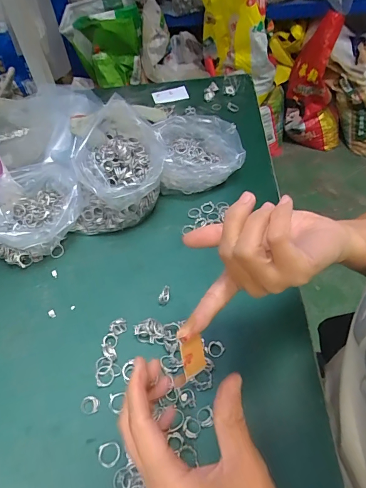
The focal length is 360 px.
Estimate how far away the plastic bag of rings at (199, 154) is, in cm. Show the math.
Opposite edges: (165, 154), (245, 154)
Real size: about 13.3 cm
Apparent size = 245 - 165 = 80 px
Depth = focal length * real size / apparent size = 360 * 13.3 / 80 = 59.9 cm
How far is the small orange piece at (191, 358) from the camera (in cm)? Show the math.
Opposite edges: (188, 339), (194, 377)
Real size: about 2.6 cm
Apparent size = sqrt((194 - 188)^2 + (377 - 339)^2) = 38 px
Depth = focal length * real size / apparent size = 360 * 2.6 / 38 = 24.6 cm
